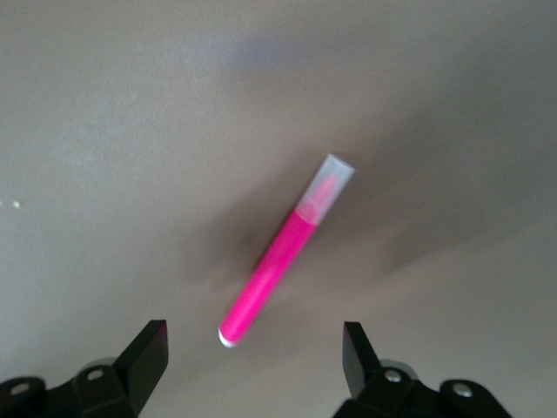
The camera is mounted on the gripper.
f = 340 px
Does the width of the magenta pen exceed 3 centimeters?
1. Yes 2. No
Answer: 2
How far does the camera sit from the magenta pen?
1. 18.1 centimeters 2. 26.6 centimeters 3. 39.2 centimeters
Answer: 1
